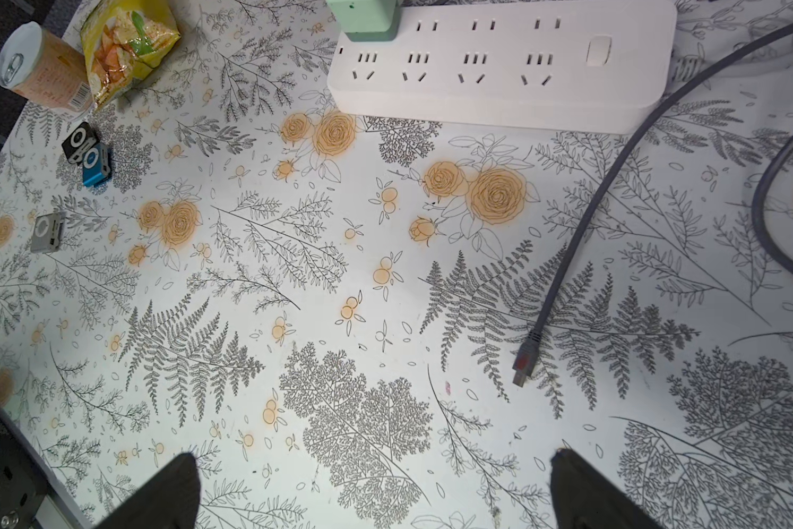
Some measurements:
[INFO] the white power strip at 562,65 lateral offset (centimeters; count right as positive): 12
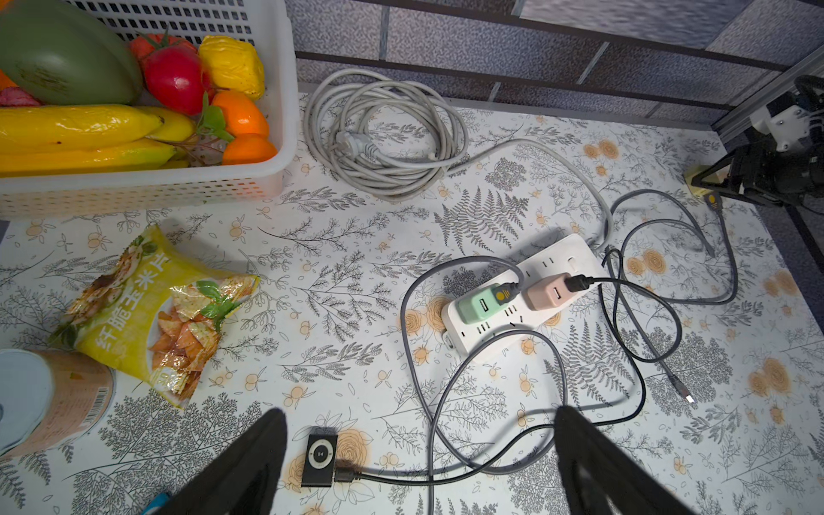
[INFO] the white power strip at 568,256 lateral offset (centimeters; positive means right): 21
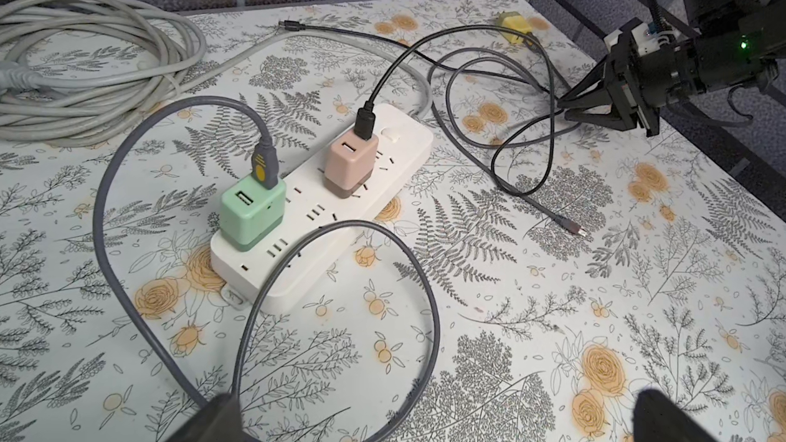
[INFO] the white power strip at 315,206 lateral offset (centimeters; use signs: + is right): -10
